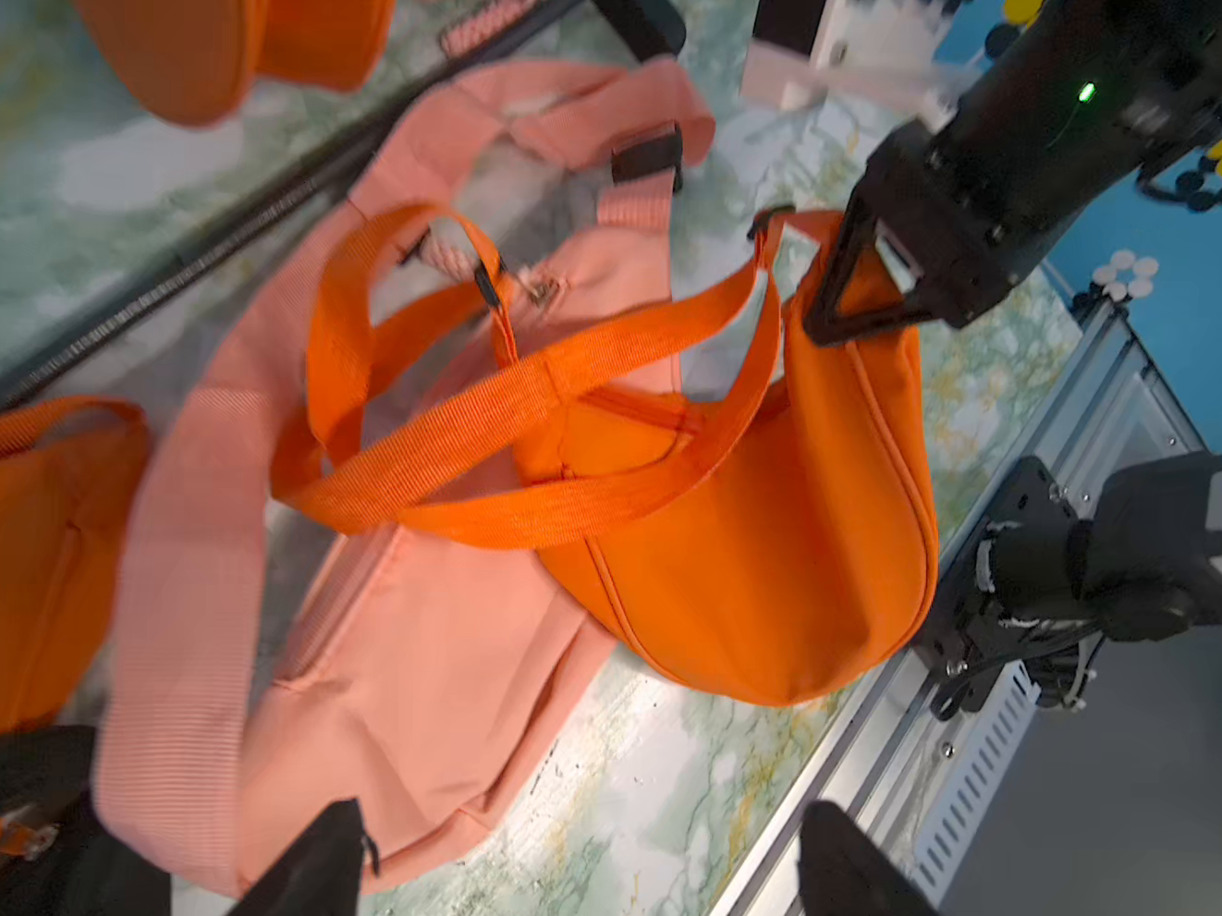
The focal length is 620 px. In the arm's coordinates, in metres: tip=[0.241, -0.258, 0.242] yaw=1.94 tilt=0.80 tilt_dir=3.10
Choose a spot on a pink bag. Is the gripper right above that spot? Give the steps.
Pink bag: at (443, 658)
Spot straight below the gripper: (397, 720)
Error right in the picture ≈ 0.018 m
Error up in the picture ≈ 0.024 m
Picture right, in the arm's axes = (cos(yaw), sin(yaw)) = (cos(1.94), sin(1.94)) = (-0.361, 0.933)
Picture up, in the arm's axes = (-sin(yaw), cos(yaw)) = (-0.933, -0.361)
Move = error right · picture right + error up · picture up = 0.018 · (-0.361, 0.933) + 0.024 · (-0.933, -0.361) = (-0.029, 0.008) m
New position = tip + move = (0.241, -0.258) + (-0.029, 0.008) = (0.212, -0.250) m
Distance to move = √((-0.029)² + 0.008²) = 0.030 m
Lined up (within 0.02 m)? 0.030 ≥ 0.02, so no
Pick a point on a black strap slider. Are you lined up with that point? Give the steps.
Black strap slider: at (659, 153)
Spot straight below the gripper: (397, 720)
Error right in the picture ≈ 0.116 m
Error up in the picture ≈ 0.272 m
Picture right, in the arm's axes = (cos(yaw), sin(yaw)) = (cos(1.94), sin(1.94)) = (-0.361, 0.933)
Picture up, in the arm's axes = (-sin(yaw), cos(yaw)) = (-0.933, -0.361)
Move = error right · picture right + error up · picture up = 0.116 · (-0.361, 0.933) + 0.272 · (-0.933, -0.361) = (-0.296, 0.010) m
New position = tip + move = (0.241, -0.258) + (-0.296, 0.010) = (-0.055, -0.248) m
Distance to move = √((-0.296)² + 0.010²) = 0.296 m
Lined up (within 0.02 m)? 0.296 ≥ 0.02, so no
